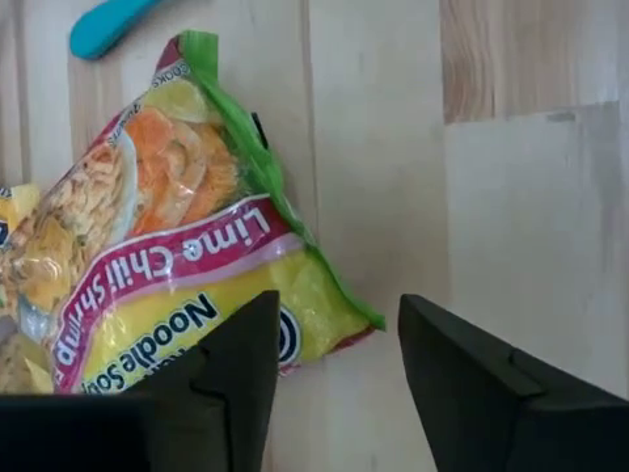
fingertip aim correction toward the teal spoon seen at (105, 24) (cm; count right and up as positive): -10, 8
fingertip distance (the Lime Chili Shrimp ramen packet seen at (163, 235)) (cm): 6
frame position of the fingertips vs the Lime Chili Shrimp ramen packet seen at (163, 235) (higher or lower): lower
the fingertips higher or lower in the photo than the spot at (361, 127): lower
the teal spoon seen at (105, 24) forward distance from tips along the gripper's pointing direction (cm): 11
